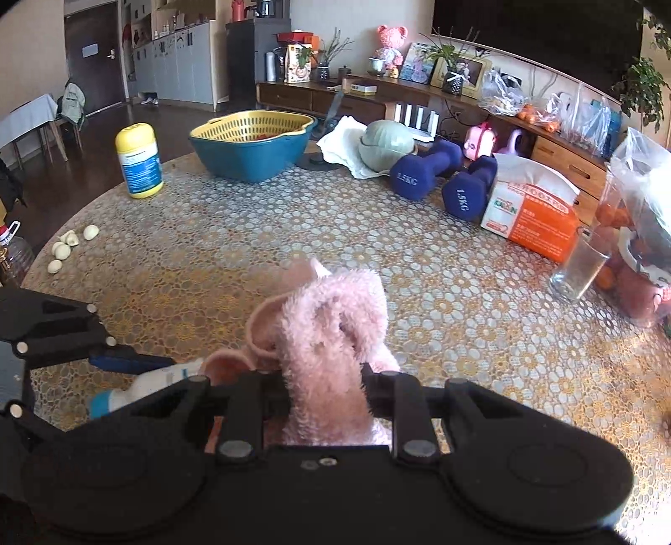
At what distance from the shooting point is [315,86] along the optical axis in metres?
1.819

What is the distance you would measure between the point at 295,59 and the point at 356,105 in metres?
0.708

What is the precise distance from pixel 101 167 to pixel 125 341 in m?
2.443

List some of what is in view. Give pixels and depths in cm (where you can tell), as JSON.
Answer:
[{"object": "fluffy pink cloth", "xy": [331, 331], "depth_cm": 10.8}, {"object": "glass", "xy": [581, 264]}, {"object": "orange tissue box", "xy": [532, 210], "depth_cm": 32.1}, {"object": "bottle", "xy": [159, 379], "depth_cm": 15.9}, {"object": "yellow strainer", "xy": [241, 131], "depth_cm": 49.4}, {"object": "yellow-capped jar", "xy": [138, 161], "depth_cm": 36.1}]

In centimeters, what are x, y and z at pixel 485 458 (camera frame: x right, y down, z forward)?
(3.1, 3.4, 5.0)

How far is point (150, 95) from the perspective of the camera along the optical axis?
129.42 inches

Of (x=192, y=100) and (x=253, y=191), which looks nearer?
(x=253, y=191)

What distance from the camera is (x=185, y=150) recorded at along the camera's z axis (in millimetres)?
1869

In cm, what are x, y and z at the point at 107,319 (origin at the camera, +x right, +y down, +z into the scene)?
(-21.6, 3.3, 24.6)

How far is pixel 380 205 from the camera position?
1.328ft

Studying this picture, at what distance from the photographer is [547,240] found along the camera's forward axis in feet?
1.083

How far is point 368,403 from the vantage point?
93mm

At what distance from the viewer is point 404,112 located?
1627 mm

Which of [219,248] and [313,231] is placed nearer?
[219,248]

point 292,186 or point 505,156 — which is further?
point 292,186

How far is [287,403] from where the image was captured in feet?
0.301

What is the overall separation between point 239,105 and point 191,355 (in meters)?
2.769

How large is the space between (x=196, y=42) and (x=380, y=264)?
10.913 feet
